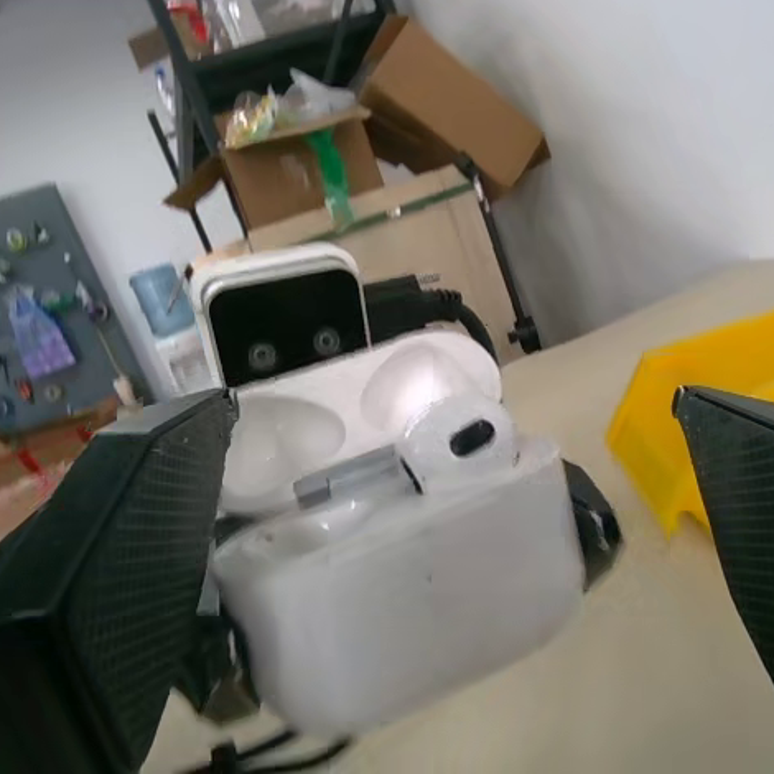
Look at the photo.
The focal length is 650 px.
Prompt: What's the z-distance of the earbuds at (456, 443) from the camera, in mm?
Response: 93 mm

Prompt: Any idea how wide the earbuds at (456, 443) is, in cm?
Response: 1.7 cm

